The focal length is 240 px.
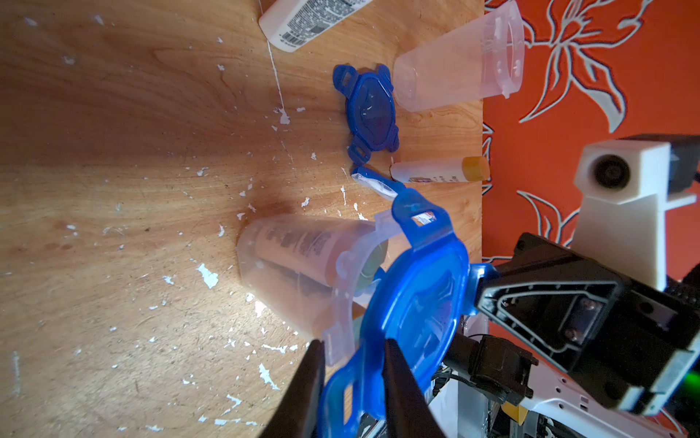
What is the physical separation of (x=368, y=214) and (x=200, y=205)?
0.619 ft

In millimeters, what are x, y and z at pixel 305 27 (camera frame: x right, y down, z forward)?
(-37, -130, 185)

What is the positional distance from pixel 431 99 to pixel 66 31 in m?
0.319

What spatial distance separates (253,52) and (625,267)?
30.6cm

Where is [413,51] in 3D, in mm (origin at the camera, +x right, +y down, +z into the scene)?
(76, -193, 316)

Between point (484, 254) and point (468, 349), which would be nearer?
point (468, 349)

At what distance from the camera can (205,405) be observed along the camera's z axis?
192 mm

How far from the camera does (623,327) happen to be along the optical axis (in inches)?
5.95

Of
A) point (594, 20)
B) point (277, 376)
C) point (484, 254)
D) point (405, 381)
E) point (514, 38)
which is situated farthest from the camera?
point (484, 254)

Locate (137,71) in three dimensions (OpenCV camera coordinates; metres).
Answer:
(-0.135, -0.082, 0.152)

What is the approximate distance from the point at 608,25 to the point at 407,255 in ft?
2.294

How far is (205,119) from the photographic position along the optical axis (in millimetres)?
180

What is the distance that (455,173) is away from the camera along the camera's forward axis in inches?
11.03

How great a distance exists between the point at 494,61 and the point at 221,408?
1.262 ft

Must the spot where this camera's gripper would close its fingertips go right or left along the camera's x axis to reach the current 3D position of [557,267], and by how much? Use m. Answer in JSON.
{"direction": "right", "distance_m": 0.131}

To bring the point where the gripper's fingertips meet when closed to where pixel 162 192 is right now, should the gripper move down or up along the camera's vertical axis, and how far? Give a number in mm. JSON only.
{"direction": "up", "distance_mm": 62}

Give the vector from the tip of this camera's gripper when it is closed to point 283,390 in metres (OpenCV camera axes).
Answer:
(-0.069, 0.114, 0.146)

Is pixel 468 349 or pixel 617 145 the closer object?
pixel 617 145

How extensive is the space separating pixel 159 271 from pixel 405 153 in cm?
31.6

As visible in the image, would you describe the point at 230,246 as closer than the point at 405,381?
No

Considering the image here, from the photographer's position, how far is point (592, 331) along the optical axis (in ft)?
0.510

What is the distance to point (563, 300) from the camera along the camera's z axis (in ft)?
0.521

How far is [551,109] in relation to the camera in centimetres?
55.9

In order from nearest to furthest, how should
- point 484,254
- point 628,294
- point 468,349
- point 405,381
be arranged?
1. point 405,381
2. point 628,294
3. point 468,349
4. point 484,254

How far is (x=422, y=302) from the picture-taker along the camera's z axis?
4.59 inches

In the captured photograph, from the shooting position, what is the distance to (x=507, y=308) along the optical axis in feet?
0.522

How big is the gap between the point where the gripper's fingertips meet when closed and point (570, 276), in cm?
14.3
